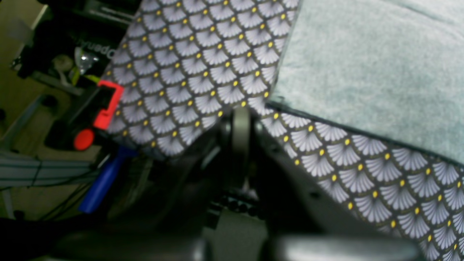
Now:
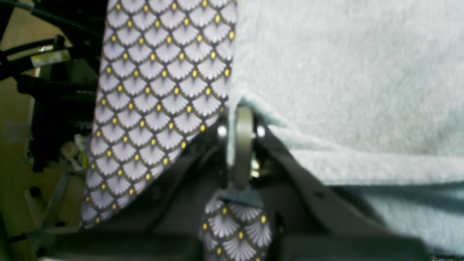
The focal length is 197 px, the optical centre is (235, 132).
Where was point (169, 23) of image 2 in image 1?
out of view
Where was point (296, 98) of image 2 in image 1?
out of view
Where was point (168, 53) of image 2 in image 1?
out of view
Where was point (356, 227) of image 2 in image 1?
on the gripper
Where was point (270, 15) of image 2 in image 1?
out of view
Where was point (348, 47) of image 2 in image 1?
out of view
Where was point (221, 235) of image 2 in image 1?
[262, 61]
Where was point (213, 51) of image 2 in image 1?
out of view
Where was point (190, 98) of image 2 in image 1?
out of view
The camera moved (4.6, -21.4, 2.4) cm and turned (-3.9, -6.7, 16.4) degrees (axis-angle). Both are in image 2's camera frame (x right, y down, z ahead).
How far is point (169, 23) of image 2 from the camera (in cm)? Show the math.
Same point in image 1: out of view, so can't triangulate
Estimated depth ≈ 23.4 cm
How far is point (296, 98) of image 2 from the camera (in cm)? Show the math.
Same point in image 1: out of view, so can't triangulate
Estimated depth ≈ 18.8 cm
